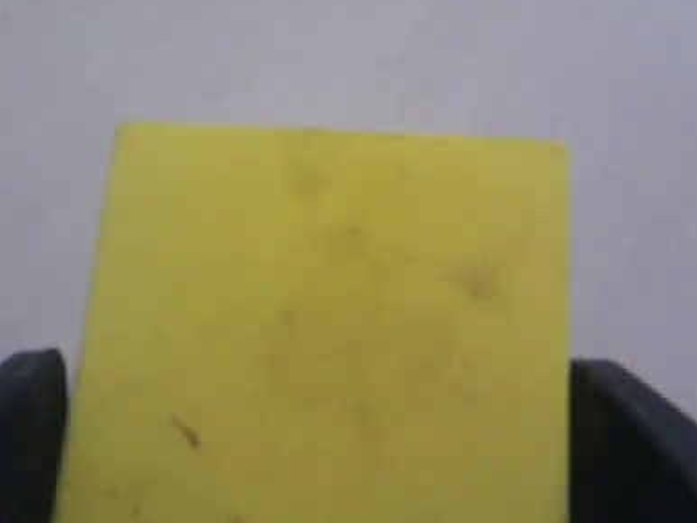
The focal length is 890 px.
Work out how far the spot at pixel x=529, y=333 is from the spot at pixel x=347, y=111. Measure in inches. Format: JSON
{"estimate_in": 7}

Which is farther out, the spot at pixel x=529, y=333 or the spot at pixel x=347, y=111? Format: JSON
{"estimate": "spot at pixel x=347, y=111"}

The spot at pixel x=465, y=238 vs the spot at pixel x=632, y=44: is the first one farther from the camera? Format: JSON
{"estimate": false}

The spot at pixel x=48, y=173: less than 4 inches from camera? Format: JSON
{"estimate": false}

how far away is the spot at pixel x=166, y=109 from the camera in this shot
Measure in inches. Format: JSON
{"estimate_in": 10}

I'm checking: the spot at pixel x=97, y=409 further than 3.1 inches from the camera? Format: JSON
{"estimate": true}

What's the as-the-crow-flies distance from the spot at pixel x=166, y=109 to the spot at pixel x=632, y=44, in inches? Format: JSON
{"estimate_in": 5}

